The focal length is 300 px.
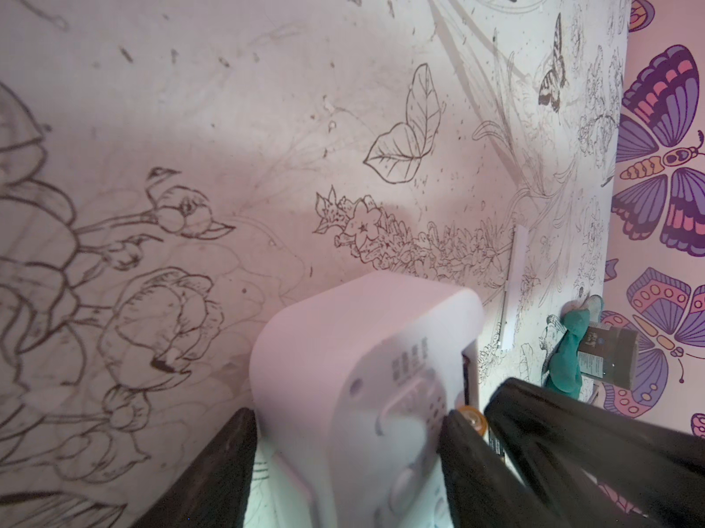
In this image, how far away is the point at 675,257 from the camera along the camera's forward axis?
1.621ft

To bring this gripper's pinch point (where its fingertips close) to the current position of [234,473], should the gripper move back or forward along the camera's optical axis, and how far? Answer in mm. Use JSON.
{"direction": "back", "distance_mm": 27}

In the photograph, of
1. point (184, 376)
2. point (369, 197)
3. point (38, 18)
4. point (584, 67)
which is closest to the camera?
point (38, 18)

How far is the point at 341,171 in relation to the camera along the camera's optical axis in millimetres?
119

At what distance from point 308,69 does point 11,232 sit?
0.303 ft

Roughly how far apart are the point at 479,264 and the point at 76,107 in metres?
0.210

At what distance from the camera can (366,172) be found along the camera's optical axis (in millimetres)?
128

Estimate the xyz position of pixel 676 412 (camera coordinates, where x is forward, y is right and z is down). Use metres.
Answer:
(0.502, 0.536, 0.230)

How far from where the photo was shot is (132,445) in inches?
3.15

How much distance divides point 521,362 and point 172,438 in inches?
11.45

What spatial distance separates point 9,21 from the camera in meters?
0.058

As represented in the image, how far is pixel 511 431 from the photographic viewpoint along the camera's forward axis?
0.106 meters

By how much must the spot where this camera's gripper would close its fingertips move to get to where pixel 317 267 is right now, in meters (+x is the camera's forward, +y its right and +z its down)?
(0.019, -0.012, -0.048)

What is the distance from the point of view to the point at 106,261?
7.2cm

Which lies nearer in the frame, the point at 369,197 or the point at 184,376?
the point at 184,376

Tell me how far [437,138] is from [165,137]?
0.130 meters

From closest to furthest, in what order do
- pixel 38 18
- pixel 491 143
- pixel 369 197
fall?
pixel 38 18
pixel 369 197
pixel 491 143

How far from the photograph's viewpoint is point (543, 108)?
264 millimetres

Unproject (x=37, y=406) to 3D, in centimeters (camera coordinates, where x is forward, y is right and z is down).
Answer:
(6.7, -7.2, 3.0)

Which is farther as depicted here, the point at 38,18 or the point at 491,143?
the point at 491,143

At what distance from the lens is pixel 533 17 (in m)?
0.232

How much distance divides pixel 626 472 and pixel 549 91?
0.295 m

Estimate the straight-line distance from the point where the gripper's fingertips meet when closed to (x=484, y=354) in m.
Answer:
0.164

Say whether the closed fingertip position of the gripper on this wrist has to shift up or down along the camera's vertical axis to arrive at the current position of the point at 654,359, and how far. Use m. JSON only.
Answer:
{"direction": "down", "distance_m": 0.103}

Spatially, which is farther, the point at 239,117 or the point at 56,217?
the point at 239,117

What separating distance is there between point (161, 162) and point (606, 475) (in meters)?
0.147

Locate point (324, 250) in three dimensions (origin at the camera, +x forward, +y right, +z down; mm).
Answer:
(117, -11, -5)
